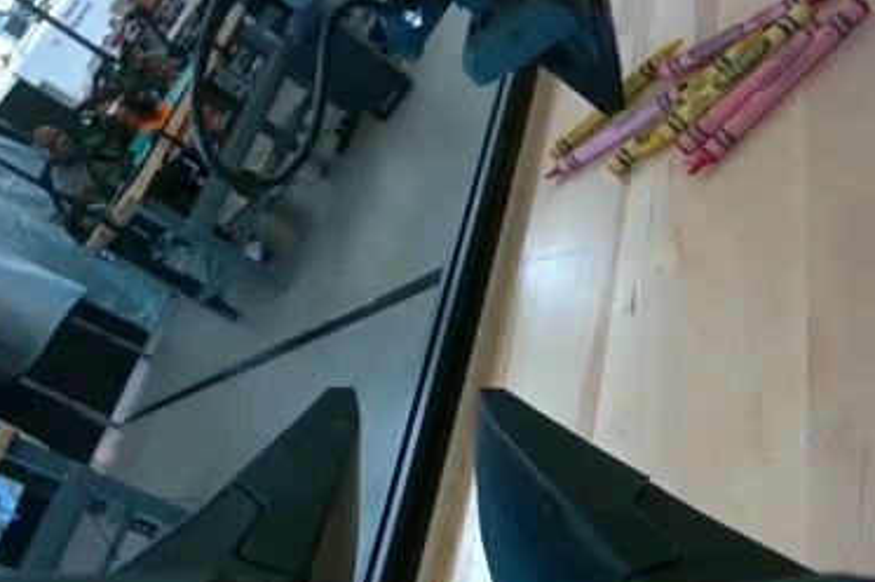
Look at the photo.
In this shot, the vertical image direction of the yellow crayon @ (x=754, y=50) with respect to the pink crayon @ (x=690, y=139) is up.
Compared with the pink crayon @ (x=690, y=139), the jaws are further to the left in the image.
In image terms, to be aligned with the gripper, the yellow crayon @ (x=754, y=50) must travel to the left.
